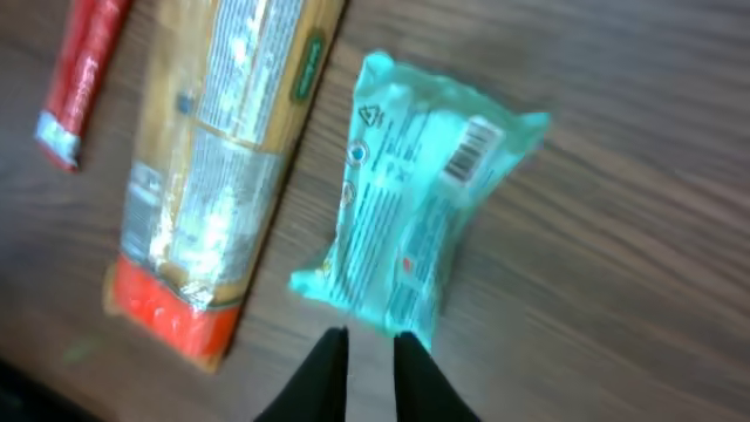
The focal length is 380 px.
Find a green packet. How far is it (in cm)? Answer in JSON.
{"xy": [438, 141], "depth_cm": 15.5}
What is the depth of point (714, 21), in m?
0.138
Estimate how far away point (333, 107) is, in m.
0.189
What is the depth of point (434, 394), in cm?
6.2
